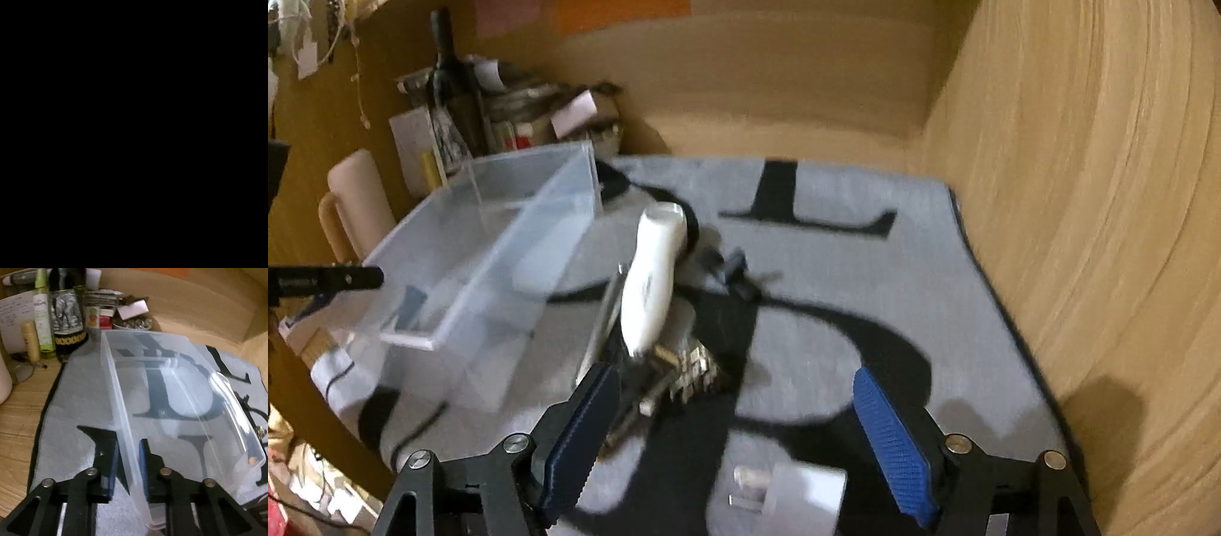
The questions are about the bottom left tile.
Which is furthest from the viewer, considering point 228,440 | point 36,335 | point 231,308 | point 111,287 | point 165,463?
point 231,308

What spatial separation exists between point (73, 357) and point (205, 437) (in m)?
0.279

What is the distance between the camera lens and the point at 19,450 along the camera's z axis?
6.01 inches

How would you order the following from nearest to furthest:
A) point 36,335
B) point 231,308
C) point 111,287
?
point 36,335, point 111,287, point 231,308

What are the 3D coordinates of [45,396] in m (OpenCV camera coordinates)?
(-0.154, -0.011, 0.220)

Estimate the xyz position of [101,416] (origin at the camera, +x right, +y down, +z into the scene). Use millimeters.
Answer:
(-46, 21, 202)

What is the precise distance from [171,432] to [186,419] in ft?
0.127

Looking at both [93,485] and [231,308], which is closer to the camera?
[93,485]

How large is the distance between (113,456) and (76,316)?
0.240m

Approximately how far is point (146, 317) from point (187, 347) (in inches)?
7.45

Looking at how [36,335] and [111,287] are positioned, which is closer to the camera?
[36,335]

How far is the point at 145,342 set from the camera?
24.8 centimetres

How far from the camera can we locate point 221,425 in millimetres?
227

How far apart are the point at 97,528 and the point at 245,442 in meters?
0.264

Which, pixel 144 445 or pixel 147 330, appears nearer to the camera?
pixel 144 445

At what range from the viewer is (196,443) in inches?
7.82

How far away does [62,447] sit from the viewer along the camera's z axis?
165mm

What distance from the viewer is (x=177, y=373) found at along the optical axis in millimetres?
293

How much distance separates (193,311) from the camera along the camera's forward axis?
378mm

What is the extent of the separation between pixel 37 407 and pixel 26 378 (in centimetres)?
9.6

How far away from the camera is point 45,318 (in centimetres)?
21.6

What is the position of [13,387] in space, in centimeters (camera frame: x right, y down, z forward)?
(-24.6, -3.3, 22.1)

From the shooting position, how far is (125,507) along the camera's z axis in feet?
0.429
